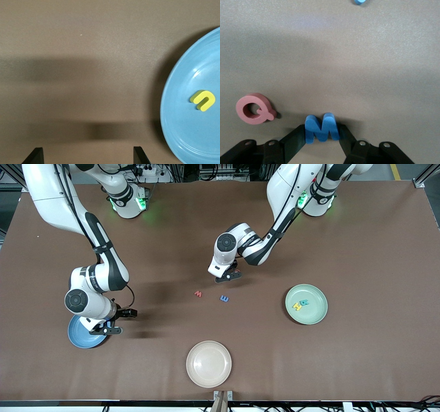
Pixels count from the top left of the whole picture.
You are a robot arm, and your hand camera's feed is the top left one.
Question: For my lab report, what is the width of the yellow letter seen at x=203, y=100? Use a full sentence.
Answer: The yellow letter seen at x=203, y=100 has a width of 2.3 centimetres.

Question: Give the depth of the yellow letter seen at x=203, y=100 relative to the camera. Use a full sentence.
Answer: The yellow letter seen at x=203, y=100 sits 19.7 centimetres from the camera.

